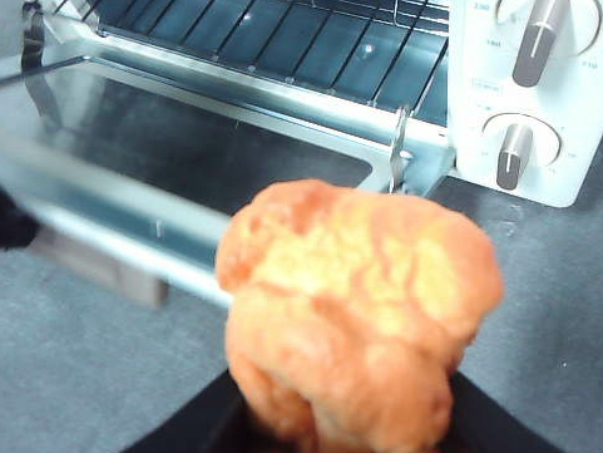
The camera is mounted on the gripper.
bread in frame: Yes.
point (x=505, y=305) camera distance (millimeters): 309
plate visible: No.
